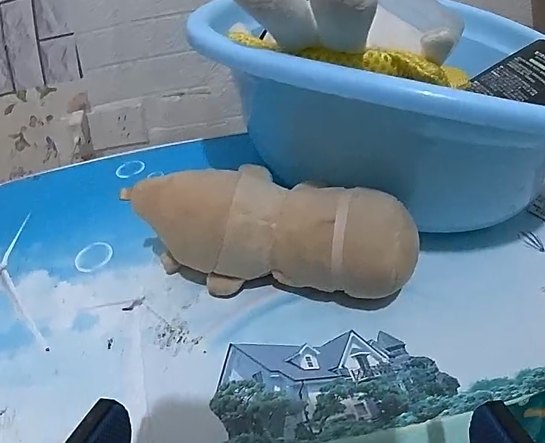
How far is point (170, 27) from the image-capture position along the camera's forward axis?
69.2cm

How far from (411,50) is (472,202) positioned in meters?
0.073

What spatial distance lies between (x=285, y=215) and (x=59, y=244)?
5.28 inches

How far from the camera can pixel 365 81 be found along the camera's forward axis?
0.129 metres

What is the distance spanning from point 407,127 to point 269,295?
9.2 centimetres

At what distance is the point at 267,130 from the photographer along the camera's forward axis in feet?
0.655

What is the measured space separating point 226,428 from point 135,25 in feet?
2.372

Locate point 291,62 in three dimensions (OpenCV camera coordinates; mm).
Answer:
(6, -55, 140)

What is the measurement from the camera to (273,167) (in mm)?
226

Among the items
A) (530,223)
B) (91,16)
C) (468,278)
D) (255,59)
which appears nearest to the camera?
(255,59)

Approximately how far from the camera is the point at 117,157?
282mm

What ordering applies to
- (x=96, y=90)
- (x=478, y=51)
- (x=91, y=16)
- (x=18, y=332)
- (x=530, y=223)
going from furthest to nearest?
(x=96, y=90)
(x=91, y=16)
(x=478, y=51)
(x=530, y=223)
(x=18, y=332)

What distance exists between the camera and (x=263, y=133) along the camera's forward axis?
208mm

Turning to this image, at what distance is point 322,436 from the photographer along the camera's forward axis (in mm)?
133

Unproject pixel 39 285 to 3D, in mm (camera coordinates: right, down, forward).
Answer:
(-120, 29, 192)

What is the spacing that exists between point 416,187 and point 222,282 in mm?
93

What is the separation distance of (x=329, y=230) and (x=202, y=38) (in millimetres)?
101

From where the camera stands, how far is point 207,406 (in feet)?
0.470

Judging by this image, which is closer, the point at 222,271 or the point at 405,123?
the point at 405,123

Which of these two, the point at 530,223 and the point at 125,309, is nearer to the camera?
the point at 125,309

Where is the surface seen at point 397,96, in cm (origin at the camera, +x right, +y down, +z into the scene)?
(3.9, -4.0, 12.6)

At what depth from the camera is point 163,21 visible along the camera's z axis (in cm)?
68.0
